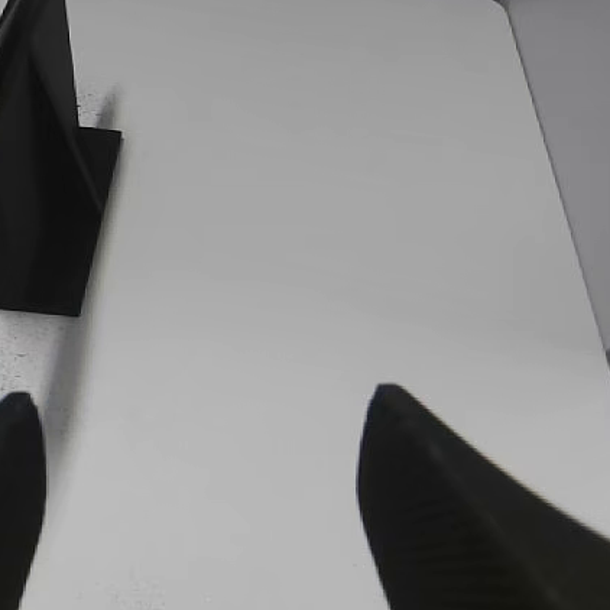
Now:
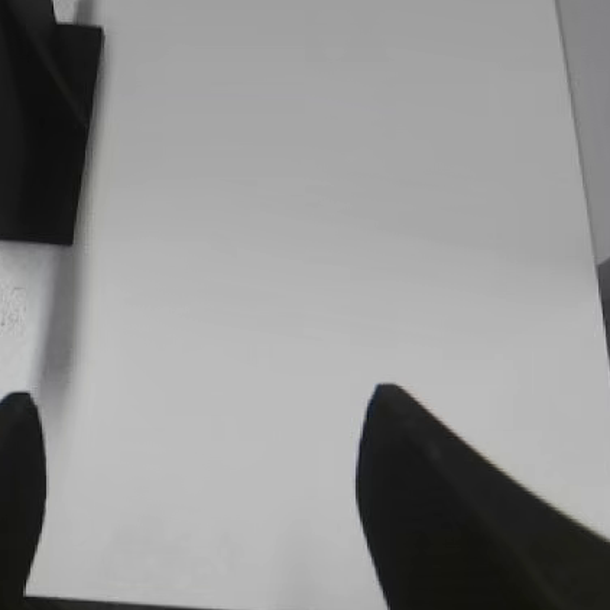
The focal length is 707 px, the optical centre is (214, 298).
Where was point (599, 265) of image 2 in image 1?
[608, 351]
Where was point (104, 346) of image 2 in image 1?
[106, 412]
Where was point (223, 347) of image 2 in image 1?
[230, 418]
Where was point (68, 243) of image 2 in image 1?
[75, 315]
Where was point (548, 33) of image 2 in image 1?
[536, 155]
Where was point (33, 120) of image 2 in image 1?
[52, 202]
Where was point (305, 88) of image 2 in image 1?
[311, 190]
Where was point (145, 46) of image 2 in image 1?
[161, 152]
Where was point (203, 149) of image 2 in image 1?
[213, 237]
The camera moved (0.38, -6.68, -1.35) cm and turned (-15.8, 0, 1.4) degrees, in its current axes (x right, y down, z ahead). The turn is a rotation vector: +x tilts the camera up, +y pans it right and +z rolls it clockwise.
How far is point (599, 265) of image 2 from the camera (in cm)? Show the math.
Match in image 1: (608, 351)
Lens distortion: small
Corrected for the turn = (608, 351) rotated by (15.8, 0, -1.4) degrees = (614, 144)
Disparity in y = 144 - 265 = -121 px
Pixels from centre = 144 - 298 = -154 px
Depth = (focal length × move down - pixels from centre × move ahead) / disparity = (707 × (-6.68) - (-154) × (-1.35)) / (-121) = (-4722.76 - 207.9) / (-121) = -4930.66 / (-121) = 40.7 cm
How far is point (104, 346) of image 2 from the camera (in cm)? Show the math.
Match in image 1: (106, 412)
Lens distortion: small
Corrected for the turn = (106, 412) rotated by (15.8, 0, -1.4) degrees = (107, 218)
Disparity in y = 218 - 346 = -128 px
Pixels from centre = 218 - 298 = -80 px
Depth = (focal length × move down - pixels from centre × move ahead) / disparity = (707 × (-6.68) - (-80) × (-1.35)) / (-128) = (-4722.76 - 108) / (-128) = -4830.76 / (-128) = 37.7 cm
